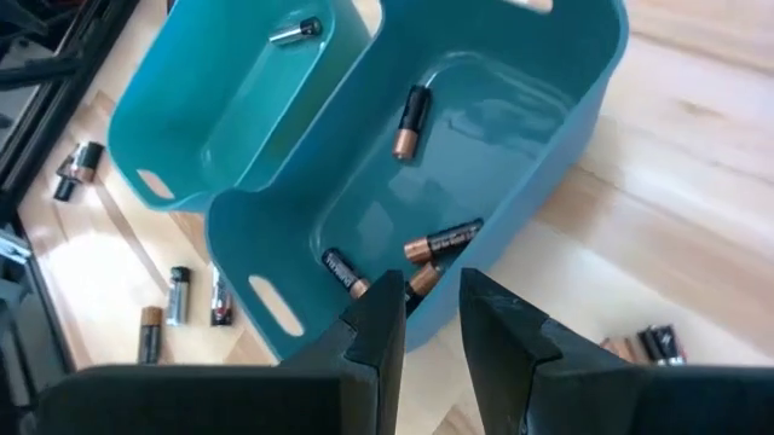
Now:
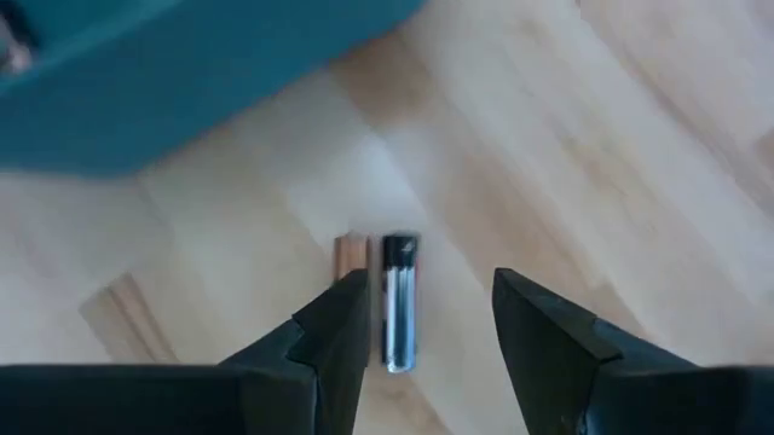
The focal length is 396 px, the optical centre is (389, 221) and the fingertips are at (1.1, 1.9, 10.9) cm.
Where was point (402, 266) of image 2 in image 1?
[668, 356]
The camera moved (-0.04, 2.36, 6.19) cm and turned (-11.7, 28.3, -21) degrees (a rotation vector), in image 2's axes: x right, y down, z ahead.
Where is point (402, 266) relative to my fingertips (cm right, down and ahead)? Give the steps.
Same point in image 1: (668, 356)
Lens distortion: small, but there's too little parallax to triangulate reliably
Depth ~ 14.8 cm
Right of the camera = (x - centre x) * depth / focal length = (402 - 389) * 14.8 / 396 = 0.5 cm
Down from the camera = (y - centre y) * depth / focal length = (266 - 221) * 14.8 / 396 = 1.7 cm
Offset = (right, down, depth) - fingertips = (0.5, 1.7, 14.8) - (1.1, 1.9, 10.9) = (-0.6, -0.2, 3.9) cm
Between the fingers? no
